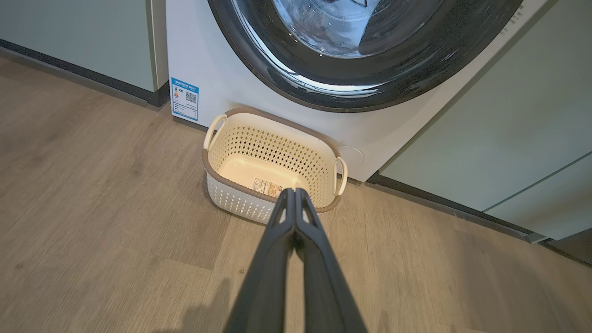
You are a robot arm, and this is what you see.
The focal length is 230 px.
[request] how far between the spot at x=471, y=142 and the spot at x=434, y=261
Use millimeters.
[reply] 348 mm
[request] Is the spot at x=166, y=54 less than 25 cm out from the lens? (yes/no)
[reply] No
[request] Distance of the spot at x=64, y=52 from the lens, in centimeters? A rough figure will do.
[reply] 50 cm
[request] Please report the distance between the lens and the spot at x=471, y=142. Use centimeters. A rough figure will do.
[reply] 52 cm
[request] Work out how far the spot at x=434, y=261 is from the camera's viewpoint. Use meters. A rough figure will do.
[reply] 0.63 m
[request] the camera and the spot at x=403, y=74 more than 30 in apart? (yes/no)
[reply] No
